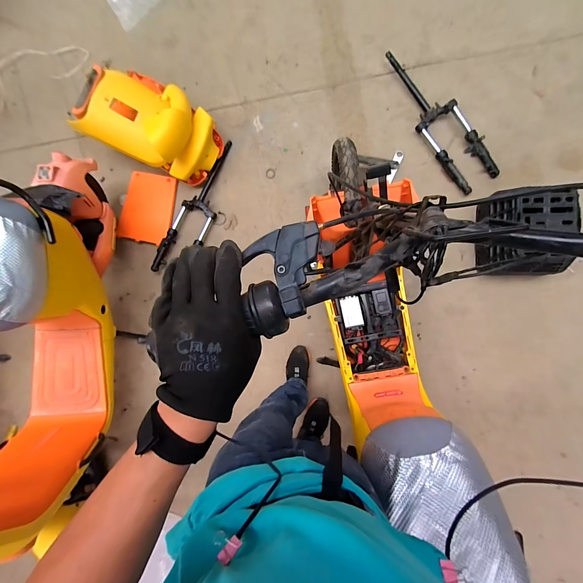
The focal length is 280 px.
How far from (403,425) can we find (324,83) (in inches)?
56.91

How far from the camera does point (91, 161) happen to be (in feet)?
3.786

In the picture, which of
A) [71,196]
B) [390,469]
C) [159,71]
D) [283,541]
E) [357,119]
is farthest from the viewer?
[159,71]

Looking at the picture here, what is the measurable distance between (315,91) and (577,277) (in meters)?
1.352

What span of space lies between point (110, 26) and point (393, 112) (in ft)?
4.949

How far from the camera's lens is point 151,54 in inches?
56.34

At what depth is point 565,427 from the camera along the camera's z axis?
1122mm

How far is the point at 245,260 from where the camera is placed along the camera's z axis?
0.907 feet

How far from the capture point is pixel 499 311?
1.209m

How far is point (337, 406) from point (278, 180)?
104.0cm

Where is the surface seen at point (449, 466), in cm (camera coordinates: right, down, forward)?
(29.8, 32.9, 53.3)

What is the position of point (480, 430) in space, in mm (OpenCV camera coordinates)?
(779, 571, 1166)

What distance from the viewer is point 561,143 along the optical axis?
1205 millimetres

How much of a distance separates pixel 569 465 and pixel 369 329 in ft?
3.145

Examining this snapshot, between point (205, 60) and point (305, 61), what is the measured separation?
0.502 metres

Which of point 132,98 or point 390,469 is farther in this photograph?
point 132,98

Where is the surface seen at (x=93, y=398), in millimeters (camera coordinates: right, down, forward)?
(-767, 416, 1101)

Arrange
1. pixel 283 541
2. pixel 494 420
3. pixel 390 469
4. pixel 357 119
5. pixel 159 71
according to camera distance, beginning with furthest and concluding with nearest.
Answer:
pixel 159 71 → pixel 357 119 → pixel 494 420 → pixel 390 469 → pixel 283 541

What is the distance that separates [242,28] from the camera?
1.360 m

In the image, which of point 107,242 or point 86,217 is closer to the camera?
point 86,217

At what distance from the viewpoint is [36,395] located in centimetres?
108.1

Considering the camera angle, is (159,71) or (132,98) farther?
(159,71)

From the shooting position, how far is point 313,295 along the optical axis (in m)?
0.264
